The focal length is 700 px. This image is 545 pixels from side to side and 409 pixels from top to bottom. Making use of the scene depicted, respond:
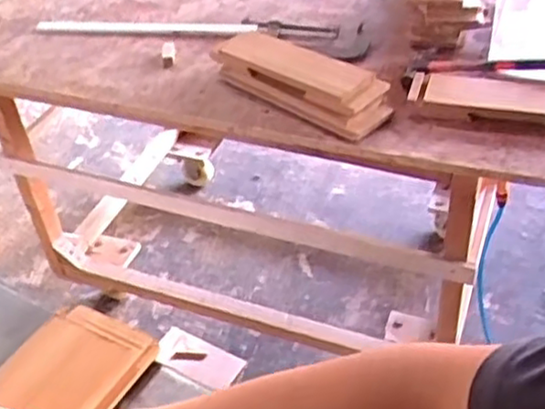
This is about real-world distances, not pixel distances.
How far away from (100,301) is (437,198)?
966 mm

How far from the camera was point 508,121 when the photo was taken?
1051 millimetres

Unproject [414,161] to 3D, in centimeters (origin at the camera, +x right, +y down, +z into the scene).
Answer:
(21.3, -6.4, 104.9)

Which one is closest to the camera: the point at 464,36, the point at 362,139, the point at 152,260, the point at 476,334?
the point at 362,139

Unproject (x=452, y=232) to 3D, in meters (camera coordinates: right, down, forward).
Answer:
(0.292, 0.046, 1.142)

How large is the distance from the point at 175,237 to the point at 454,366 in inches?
70.52

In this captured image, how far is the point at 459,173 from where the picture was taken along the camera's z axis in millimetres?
1018

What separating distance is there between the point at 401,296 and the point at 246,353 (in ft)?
1.449

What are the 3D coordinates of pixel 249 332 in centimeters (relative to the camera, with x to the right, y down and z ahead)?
(-5.8, 31.7, 174.9)

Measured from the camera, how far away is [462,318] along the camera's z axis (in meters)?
1.420

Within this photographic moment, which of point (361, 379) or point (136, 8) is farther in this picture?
point (136, 8)

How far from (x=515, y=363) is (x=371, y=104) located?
0.801m

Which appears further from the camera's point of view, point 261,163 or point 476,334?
point 261,163

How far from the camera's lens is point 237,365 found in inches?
69.37

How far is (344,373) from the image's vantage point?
0.400 m

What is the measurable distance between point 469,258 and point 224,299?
634mm

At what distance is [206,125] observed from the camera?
1.186 m

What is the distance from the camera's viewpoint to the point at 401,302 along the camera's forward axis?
1870mm

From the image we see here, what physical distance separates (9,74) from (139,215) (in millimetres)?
858

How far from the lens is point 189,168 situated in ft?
7.415

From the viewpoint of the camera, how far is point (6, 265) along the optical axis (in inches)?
85.24

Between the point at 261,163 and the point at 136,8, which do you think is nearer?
the point at 136,8

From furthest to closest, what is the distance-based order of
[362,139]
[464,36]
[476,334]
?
1. [476,334]
2. [464,36]
3. [362,139]
